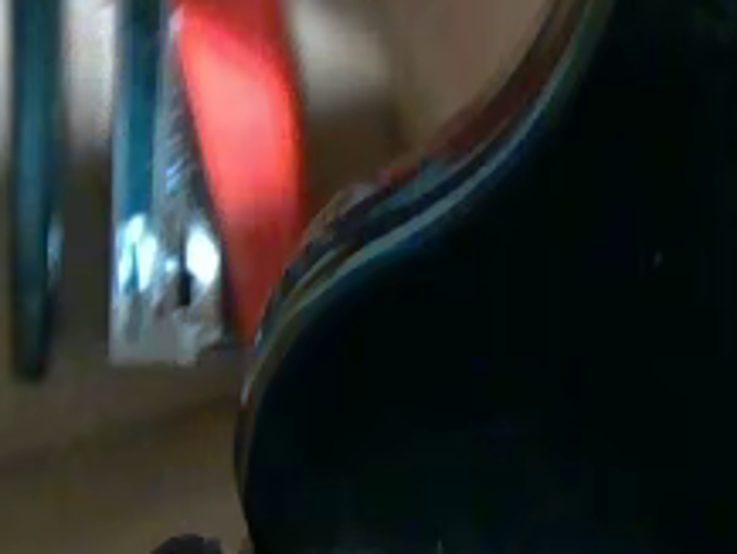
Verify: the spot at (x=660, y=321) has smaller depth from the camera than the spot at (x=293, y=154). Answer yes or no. yes
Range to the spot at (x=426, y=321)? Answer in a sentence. Looking through the camera, the spot at (x=426, y=321) is about 3 inches away.
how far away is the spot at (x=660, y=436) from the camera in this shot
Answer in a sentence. From where the picture was taken, the spot at (x=660, y=436) is about 3 inches away.
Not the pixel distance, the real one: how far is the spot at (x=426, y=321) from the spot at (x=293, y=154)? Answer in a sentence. The distance from the spot at (x=426, y=321) to the spot at (x=293, y=154) is 5 inches.
